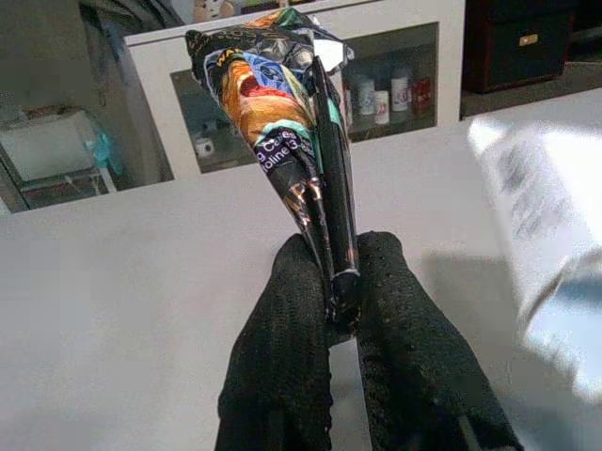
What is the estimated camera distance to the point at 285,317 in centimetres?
6.8

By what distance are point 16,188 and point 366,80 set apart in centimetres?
108.8

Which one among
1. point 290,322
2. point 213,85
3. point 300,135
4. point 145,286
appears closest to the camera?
point 290,322

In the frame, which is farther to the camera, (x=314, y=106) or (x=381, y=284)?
(x=314, y=106)

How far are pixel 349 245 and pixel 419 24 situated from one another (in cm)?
88.7

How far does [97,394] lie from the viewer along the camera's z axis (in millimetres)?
223

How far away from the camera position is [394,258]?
0.260 feet

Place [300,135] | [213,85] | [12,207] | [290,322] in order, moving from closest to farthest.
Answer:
[290,322]
[300,135]
[213,85]
[12,207]

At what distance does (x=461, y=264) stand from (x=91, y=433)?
24.3 cm

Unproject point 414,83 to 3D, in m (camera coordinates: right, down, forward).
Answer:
(0.270, -0.342, 0.931)

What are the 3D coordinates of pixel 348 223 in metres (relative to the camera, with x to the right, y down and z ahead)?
(0.010, 0.000, 0.086)

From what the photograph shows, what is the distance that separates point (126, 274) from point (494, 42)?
3.122ft

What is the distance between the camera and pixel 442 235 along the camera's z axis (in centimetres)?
29.6

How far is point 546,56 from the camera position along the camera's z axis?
3.065 ft

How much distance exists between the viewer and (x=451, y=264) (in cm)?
26.3

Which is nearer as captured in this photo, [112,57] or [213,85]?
[213,85]

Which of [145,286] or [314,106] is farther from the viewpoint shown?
[145,286]

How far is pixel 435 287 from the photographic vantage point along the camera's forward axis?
0.25 meters

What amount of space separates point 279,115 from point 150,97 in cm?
77.8

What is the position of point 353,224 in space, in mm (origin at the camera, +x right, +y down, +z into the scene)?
(11, 0, 88)

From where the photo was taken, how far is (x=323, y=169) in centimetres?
9.4

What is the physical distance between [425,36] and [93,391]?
89.9cm

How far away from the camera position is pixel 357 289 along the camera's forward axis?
0.269 feet
